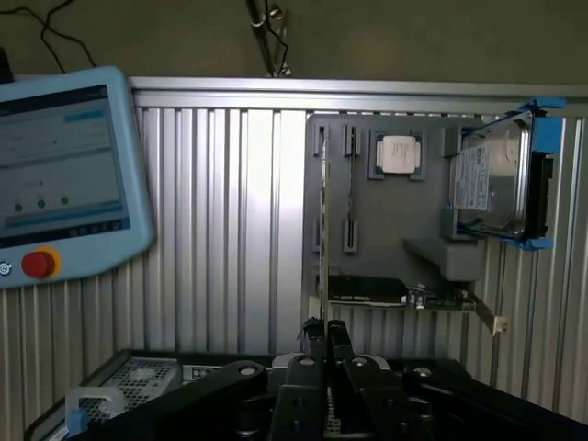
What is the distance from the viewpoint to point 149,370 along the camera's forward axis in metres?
0.42

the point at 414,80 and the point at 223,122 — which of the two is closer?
the point at 223,122

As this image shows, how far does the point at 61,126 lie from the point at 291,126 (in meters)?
0.26

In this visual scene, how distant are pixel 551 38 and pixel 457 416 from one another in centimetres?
155.8

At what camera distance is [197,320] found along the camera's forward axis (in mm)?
449

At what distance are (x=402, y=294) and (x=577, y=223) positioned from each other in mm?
255

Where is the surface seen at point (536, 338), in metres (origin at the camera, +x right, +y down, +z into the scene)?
(0.301, 0.141, 0.443)

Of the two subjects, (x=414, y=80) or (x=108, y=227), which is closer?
(x=108, y=227)

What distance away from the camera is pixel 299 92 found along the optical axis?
1.418 ft

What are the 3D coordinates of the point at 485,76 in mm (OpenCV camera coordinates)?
(659, -508, 1230)

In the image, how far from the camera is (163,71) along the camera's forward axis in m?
1.24

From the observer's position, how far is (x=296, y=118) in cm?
43.1

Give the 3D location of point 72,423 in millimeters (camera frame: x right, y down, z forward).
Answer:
(-181, 162, 292)

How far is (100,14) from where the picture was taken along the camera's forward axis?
124.1 cm

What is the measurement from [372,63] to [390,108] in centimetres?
92.1

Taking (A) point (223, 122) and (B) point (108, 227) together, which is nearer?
(B) point (108, 227)

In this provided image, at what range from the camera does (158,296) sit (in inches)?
17.64

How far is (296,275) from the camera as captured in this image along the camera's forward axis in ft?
1.45

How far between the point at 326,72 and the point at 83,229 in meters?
1.04

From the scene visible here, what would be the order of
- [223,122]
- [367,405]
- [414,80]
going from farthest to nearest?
[414,80], [223,122], [367,405]

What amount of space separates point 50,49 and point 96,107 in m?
1.16

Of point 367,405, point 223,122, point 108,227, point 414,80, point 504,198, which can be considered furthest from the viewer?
point 414,80

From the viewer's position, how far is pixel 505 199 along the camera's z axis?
0.30 meters
